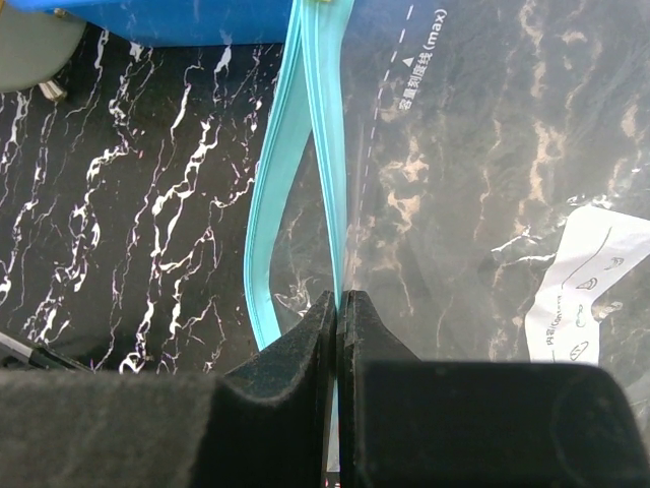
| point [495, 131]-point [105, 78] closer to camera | Point [495, 131] |
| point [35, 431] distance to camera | 3 cm |
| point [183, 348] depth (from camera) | 43 cm |
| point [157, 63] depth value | 49 cm |
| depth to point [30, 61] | 48 cm |
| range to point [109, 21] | 44 cm |
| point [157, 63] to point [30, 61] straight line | 12 cm |
